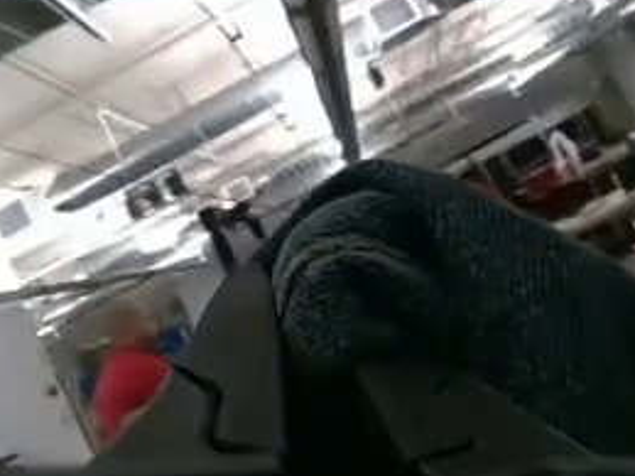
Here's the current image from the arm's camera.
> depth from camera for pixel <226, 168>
about 4415 millimeters
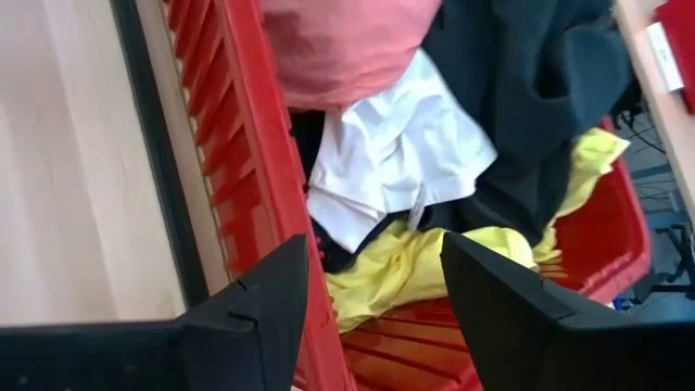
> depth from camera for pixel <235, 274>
about 337 millimeters
